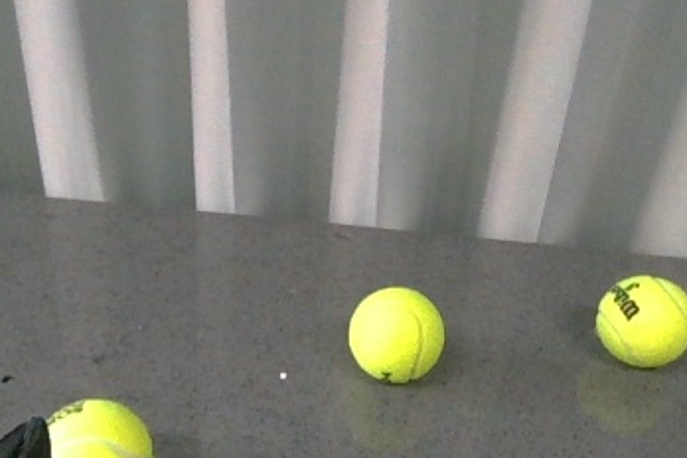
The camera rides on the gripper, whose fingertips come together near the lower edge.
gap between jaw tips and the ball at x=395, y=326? Looks like 432 millimetres.
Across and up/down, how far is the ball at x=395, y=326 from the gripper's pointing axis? It's 59 millimetres to the right and 218 millimetres down.
